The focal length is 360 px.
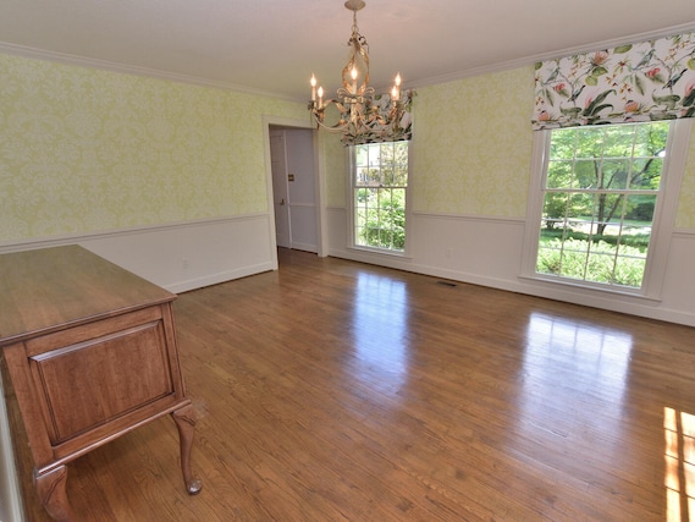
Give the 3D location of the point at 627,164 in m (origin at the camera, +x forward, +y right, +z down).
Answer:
(3.22, 2.54, -0.88)

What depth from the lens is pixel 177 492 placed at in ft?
5.20

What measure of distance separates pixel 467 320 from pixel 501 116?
2.22m

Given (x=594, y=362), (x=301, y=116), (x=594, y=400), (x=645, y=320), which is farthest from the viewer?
(x=301, y=116)

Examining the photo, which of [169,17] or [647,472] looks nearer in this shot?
[647,472]

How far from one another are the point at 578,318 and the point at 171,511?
3.46 metres

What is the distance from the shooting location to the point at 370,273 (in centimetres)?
493

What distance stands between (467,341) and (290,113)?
3.87 m

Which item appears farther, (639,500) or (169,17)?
(169,17)

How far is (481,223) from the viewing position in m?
4.17

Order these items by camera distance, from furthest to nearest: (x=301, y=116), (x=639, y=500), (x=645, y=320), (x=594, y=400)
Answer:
(x=301, y=116)
(x=645, y=320)
(x=594, y=400)
(x=639, y=500)

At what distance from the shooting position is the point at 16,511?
1.16m

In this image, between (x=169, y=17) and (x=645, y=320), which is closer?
(x=169, y=17)

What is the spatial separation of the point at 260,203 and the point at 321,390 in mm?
3202

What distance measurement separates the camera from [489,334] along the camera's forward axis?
303 centimetres

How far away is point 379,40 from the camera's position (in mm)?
2973

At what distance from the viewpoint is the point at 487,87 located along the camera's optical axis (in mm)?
3820

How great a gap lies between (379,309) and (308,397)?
1.55 metres

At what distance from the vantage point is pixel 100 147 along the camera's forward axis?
3.42 metres

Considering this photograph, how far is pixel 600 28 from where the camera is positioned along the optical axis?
279 centimetres

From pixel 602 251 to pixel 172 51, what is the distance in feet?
14.5

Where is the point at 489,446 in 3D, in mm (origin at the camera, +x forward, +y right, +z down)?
(1796, 717, 940)

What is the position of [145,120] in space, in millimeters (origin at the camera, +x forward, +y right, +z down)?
(3671, -2074, -1446)
